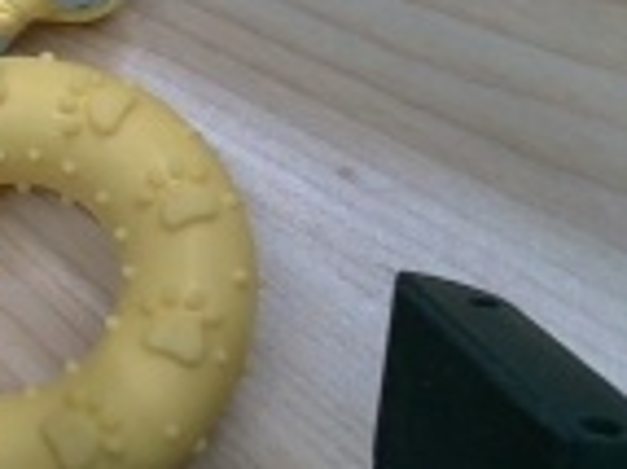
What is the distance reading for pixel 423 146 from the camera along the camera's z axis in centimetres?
15.5

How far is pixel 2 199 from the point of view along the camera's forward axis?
14.3 cm

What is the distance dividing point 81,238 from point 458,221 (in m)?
0.056

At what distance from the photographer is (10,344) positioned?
13.5 centimetres

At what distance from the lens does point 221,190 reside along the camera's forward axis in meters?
0.128

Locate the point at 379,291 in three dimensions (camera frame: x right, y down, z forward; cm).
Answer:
(0.9, 0.9, 14.5)

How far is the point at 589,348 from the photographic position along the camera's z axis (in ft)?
0.476

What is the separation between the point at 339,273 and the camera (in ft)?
0.477

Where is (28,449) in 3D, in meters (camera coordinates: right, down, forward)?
(-0.035, 0.026, 0.112)

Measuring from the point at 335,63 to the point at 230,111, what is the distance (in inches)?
0.73

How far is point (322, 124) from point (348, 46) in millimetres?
15

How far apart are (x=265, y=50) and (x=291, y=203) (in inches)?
1.07

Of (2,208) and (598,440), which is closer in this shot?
(598,440)

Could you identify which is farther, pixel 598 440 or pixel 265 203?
pixel 265 203

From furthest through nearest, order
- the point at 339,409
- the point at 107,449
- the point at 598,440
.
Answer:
the point at 339,409 > the point at 107,449 > the point at 598,440

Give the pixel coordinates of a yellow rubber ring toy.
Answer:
(89, 300)

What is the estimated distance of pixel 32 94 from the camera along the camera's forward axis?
129mm

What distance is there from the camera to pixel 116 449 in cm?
11.3
